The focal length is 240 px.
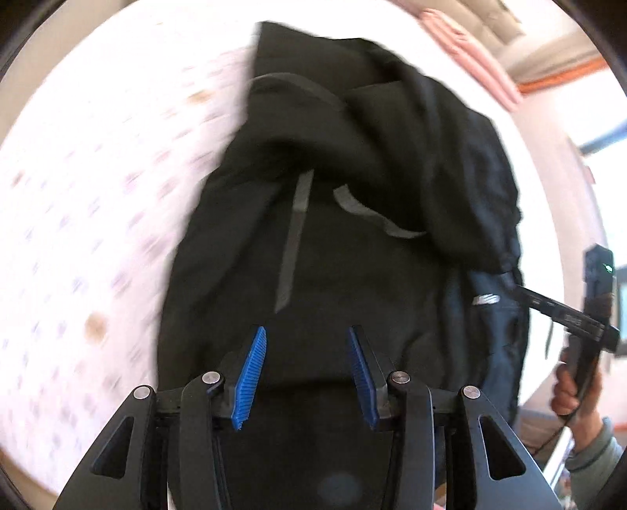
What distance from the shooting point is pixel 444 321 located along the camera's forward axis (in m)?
0.22

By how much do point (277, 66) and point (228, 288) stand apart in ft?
0.80

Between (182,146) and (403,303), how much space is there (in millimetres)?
234

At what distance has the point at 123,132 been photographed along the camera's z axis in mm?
149

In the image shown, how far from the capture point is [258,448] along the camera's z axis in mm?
132

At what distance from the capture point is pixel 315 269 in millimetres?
174

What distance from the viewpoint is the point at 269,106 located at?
0.574 feet

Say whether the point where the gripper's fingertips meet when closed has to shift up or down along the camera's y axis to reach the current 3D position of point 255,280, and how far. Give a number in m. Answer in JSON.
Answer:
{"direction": "up", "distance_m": 0.026}

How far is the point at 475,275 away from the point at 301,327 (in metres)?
0.24

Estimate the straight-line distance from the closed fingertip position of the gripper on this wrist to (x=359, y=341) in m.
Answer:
0.04

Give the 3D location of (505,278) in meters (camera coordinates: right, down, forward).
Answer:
(0.318, 0.018, 0.295)

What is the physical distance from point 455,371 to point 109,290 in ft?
1.07

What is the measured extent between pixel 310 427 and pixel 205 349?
0.09 m

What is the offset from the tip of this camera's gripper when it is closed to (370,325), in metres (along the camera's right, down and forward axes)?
(0.046, 0.009, 0.041)

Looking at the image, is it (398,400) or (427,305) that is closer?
(398,400)

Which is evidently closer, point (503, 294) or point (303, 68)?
point (303, 68)

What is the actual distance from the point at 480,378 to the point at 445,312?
12.0 centimetres

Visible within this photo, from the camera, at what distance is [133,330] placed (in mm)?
136

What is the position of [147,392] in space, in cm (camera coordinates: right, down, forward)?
(-5.7, 4.4, 6.3)

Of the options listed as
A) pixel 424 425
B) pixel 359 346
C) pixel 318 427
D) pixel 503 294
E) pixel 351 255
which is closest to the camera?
pixel 424 425

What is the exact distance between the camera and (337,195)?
0.642 feet

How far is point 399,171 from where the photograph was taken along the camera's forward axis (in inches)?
7.37

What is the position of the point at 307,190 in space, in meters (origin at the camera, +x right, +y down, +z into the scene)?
(-0.001, -0.061, 0.186)

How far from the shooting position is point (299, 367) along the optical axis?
15.2 cm

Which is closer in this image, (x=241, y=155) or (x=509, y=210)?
(x=241, y=155)

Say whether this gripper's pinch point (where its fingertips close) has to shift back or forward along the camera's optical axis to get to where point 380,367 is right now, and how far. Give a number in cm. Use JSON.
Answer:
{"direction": "back", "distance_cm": 4.7}

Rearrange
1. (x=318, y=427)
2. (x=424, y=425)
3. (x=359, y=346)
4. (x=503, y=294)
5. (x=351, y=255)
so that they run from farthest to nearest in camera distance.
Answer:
(x=503, y=294) → (x=351, y=255) → (x=318, y=427) → (x=359, y=346) → (x=424, y=425)
